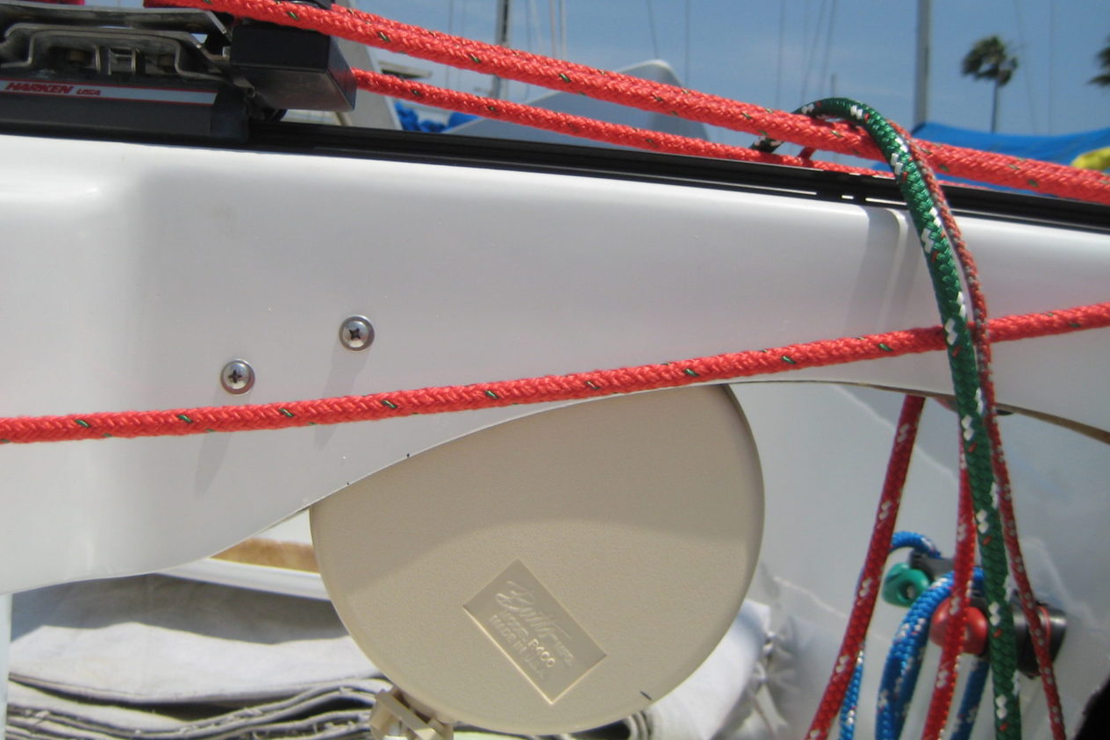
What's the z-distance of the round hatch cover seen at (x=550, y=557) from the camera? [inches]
19.3 inches.
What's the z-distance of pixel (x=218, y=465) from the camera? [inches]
18.4 inches.
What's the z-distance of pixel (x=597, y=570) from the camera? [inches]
19.4 inches.
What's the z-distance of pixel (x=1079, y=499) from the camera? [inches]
24.6 inches.
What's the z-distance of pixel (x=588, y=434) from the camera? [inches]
19.3 inches.
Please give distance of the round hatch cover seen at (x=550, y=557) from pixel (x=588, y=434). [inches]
2.2 inches.
